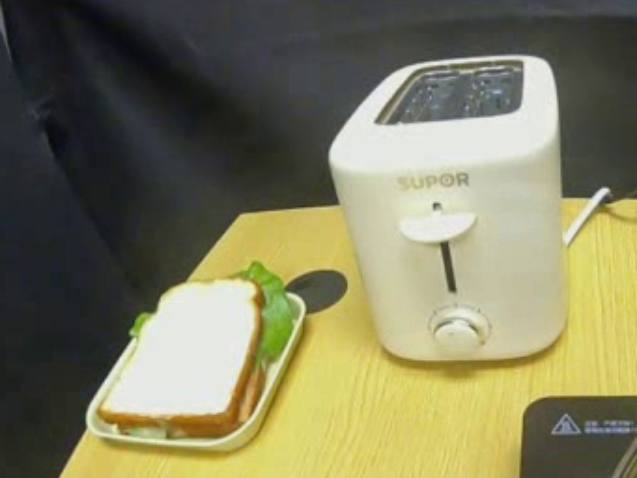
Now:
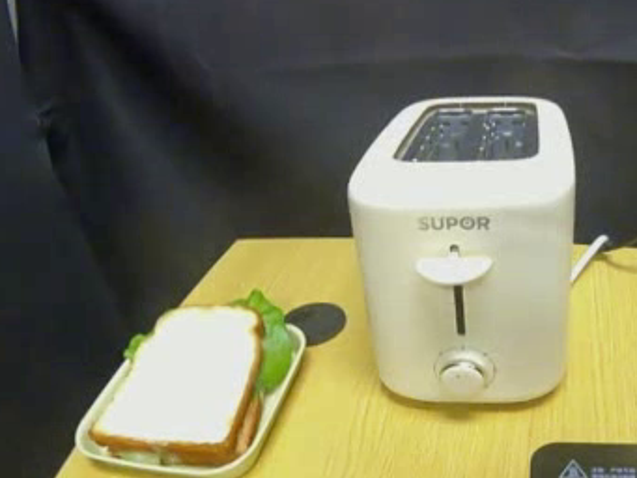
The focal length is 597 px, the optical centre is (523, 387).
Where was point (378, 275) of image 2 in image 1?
[365, 237]
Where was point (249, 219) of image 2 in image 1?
[251, 194]
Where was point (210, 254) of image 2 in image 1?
[214, 231]
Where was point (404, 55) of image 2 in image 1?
[391, 23]
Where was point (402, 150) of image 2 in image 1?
[386, 114]
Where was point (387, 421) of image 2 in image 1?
[387, 382]
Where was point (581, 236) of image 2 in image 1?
[575, 189]
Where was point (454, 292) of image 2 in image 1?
[441, 249]
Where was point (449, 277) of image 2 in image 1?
[432, 235]
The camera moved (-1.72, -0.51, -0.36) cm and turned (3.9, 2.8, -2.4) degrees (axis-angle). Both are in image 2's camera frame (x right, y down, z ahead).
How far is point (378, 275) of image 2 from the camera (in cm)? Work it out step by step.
Match in image 1: (365, 237)
Lens distortion: too large to triangulate
Depth by eye ~ 29.0 cm
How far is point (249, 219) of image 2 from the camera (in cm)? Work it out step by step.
Match in image 1: (251, 194)
Lens distortion: too large to triangulate
Depth by eye ~ 54.5 cm
